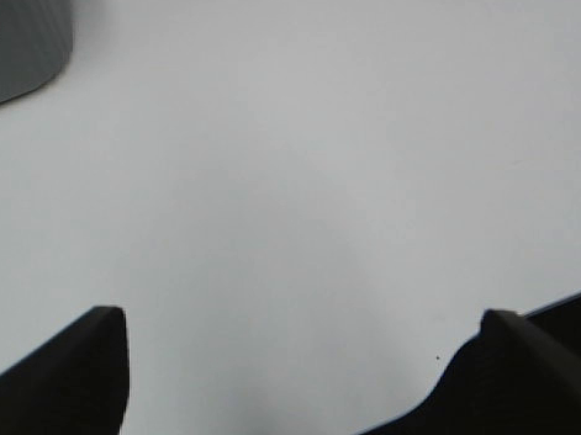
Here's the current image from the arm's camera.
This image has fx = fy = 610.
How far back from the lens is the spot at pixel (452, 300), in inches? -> The distance between the lens and the spot at pixel (452, 300) is 14.0 in.
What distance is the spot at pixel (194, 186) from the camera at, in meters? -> In camera coordinates, the spot at pixel (194, 186) has a depth of 0.385 m.
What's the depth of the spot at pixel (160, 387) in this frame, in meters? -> In camera coordinates, the spot at pixel (160, 387) has a depth of 0.334 m.
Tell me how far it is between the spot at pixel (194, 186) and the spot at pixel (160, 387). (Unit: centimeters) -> The real-world distance between the spot at pixel (194, 186) and the spot at pixel (160, 387) is approximately 12.2 cm.
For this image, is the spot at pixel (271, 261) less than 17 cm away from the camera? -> nope
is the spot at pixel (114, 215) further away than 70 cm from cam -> nope
